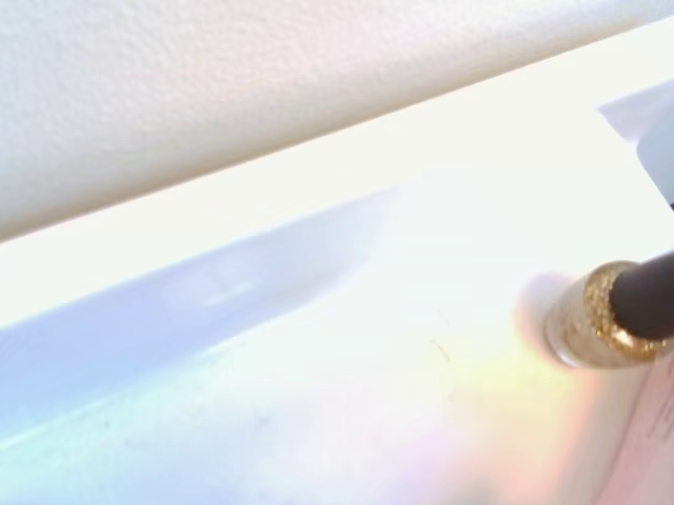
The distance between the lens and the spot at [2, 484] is 16 cm.
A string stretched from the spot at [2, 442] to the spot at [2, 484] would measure 1 cm.
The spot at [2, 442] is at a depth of 16 cm.
